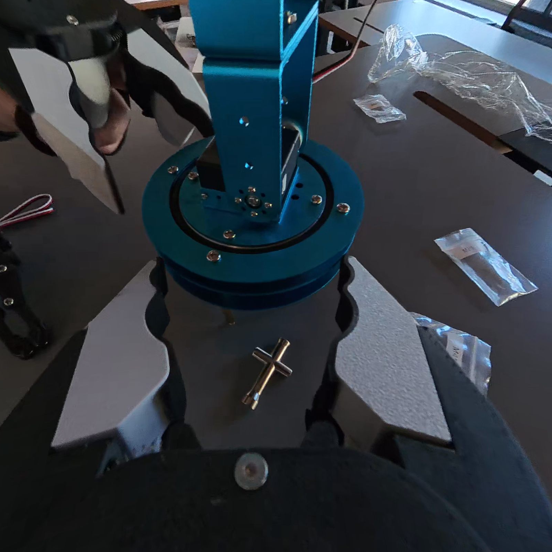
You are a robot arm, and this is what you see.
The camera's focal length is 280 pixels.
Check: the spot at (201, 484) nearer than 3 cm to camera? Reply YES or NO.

NO.

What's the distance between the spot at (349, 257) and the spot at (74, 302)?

~19.3 cm.

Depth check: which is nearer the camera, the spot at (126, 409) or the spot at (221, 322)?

The spot at (126, 409).

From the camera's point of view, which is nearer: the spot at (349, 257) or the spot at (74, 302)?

The spot at (349, 257).

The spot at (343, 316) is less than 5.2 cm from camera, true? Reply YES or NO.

NO.

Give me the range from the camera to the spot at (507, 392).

~17.4 cm.

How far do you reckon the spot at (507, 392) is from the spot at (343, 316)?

~13.9 cm.

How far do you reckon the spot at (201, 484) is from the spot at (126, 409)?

~2.7 cm.

